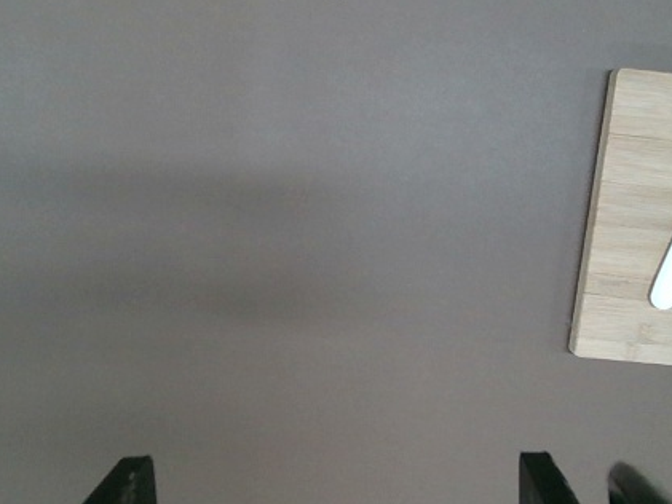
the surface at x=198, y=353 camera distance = 0.528 meters.
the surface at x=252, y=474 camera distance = 0.545 meters.
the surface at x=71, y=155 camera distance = 0.503 meters.
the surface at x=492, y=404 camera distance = 0.528 meters.
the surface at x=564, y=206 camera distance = 0.497 meters.
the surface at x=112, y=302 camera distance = 0.522 meters.
